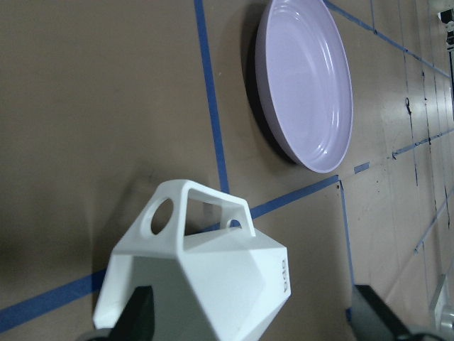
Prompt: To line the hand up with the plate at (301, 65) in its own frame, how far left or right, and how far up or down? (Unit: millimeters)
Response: right by 71 millimeters, up by 155 millimeters

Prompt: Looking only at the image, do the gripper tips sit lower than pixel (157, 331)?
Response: no

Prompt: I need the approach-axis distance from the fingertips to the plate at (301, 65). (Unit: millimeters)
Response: about 230 millimeters

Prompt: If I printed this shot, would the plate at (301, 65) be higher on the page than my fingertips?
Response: yes

